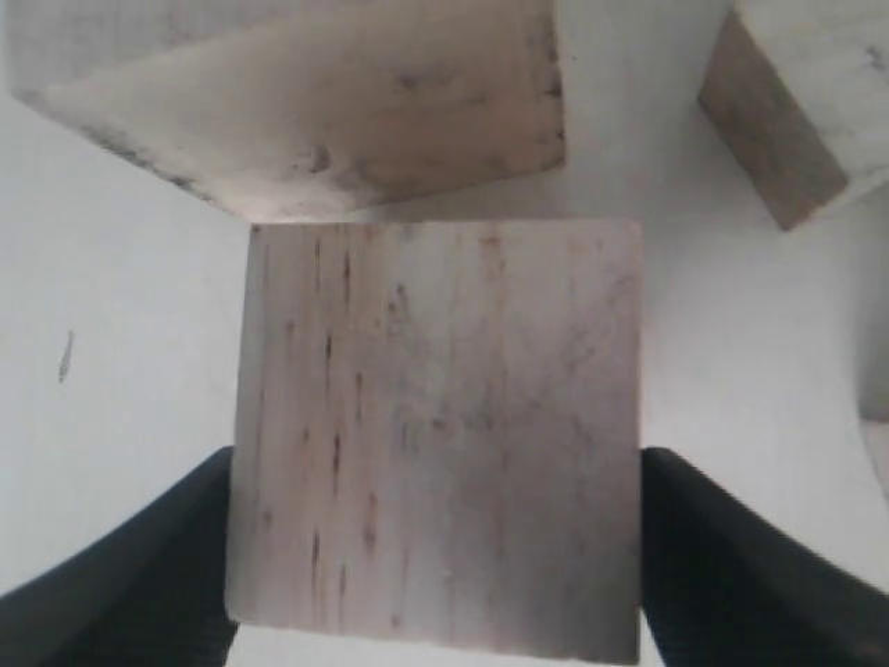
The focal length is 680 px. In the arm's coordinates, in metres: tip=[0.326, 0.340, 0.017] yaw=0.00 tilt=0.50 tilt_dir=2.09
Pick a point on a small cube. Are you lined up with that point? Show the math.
Small cube: pixel (806, 99)
Where the gripper would land: (451, 497)
Offset right in the picture: about 0.057 m
Offset up in the picture: about 0.067 m
Picture right, in the arm's axes = (cos(yaw), sin(yaw)) = (cos(0.00), sin(0.00)) = (1.000, 0.000)
Picture up, in the arm's axes = (-sin(yaw), cos(yaw)) = (0.000, 1.000)
Move = offset right * picture right + offset up * picture up = 0.057 * (1.000, 0.000) + 0.067 * (0.000, 1.000) = (0.057, 0.067) m
New position = tip + move = (0.326, 0.340) + (0.057, 0.067) = (0.383, 0.407) m
Length of the move = sqrt(0.057^2 + 0.067^2) = 0.088 m
Lined up (within 0.02 m)? 0.088 >= 0.02, so no
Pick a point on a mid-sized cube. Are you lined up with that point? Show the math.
Mid-sized cube: pixel (438, 431)
Where the gripper would land: (451, 497)
Offset right in the picture: about 0.004 m
Offset up in the picture: about 0.014 m
Picture right, in the arm's axes = (cos(yaw), sin(yaw)) = (cos(0.00), sin(0.00)) = (1.000, 0.000)
Picture up, in the arm's axes = (-sin(yaw), cos(yaw)) = (0.000, 1.000)
Move = offset right * picture right + offset up * picture up = 0.004 * (1.000, 0.000) + 0.014 * (0.000, 1.000) = (0.004, 0.014) m
New position = tip + move = (0.326, 0.340) + (0.004, 0.014) = (0.330, 0.354) m
Length of the move = sqrt(0.004^2 + 0.014^2) = 0.015 m
Lined up (within 0.02 m)? 0.015 < 0.02, so yes
